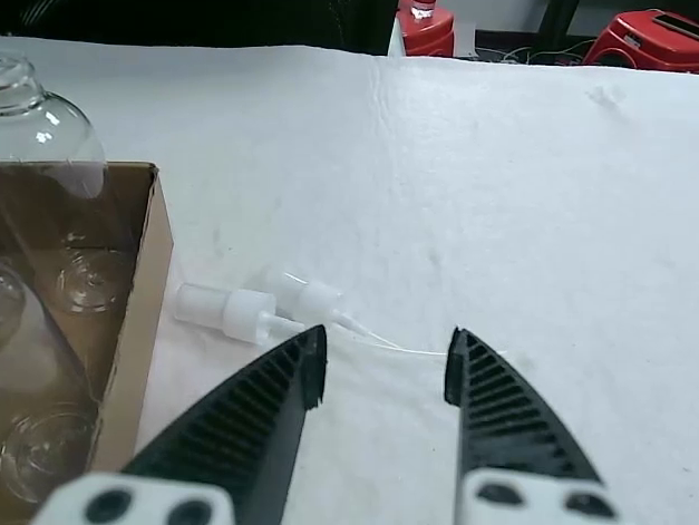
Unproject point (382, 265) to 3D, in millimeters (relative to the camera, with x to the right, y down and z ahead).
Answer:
(19, 2, 288)

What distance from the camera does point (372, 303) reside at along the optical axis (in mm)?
269

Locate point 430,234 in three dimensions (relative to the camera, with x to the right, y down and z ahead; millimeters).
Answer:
(50, -17, 308)

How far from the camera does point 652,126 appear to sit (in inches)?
16.28

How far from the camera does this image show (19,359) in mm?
210

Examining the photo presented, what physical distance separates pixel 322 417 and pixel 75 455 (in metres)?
0.101

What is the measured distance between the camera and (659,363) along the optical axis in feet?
0.848

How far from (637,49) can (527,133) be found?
118.6 centimetres

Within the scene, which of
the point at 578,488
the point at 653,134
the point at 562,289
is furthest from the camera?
the point at 653,134

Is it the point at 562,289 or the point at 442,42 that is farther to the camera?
the point at 442,42

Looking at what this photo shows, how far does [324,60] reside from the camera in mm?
439

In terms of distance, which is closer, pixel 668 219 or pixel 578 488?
pixel 578 488

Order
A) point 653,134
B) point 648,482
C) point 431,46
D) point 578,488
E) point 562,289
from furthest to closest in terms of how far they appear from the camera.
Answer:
1. point 431,46
2. point 653,134
3. point 562,289
4. point 648,482
5. point 578,488

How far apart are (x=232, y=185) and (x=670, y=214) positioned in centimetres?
29.4

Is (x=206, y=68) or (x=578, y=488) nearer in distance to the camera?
(x=578, y=488)

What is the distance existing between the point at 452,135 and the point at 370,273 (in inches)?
6.17

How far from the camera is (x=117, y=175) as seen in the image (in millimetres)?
234

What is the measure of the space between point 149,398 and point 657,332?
0.858ft

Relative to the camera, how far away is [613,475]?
0.715 ft

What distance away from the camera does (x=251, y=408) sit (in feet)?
0.339

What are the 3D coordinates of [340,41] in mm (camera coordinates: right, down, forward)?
(-11, -263, 601)

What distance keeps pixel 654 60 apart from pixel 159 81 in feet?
4.363

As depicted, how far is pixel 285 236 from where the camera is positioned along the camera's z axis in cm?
29.7
